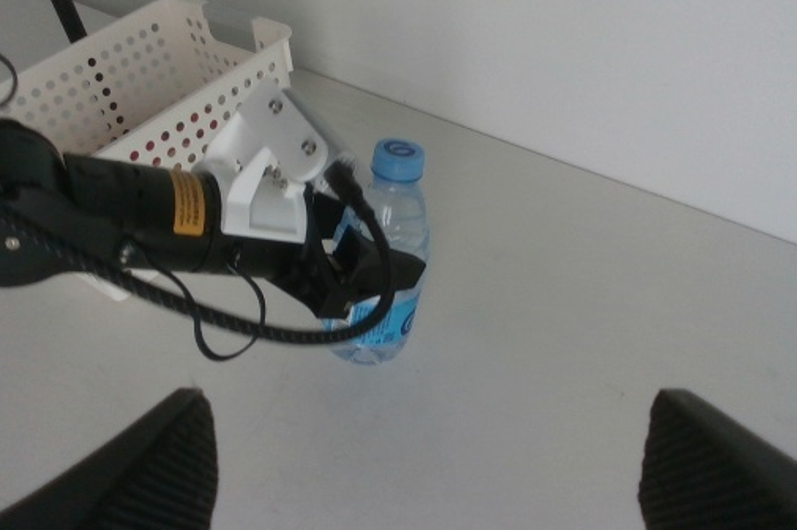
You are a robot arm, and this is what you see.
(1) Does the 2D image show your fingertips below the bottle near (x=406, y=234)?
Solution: yes
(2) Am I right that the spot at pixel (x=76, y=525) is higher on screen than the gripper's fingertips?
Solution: no
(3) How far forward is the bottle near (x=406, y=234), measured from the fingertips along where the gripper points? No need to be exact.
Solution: approx. 0.32 meters
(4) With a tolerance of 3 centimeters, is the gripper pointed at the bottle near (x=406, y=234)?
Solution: no
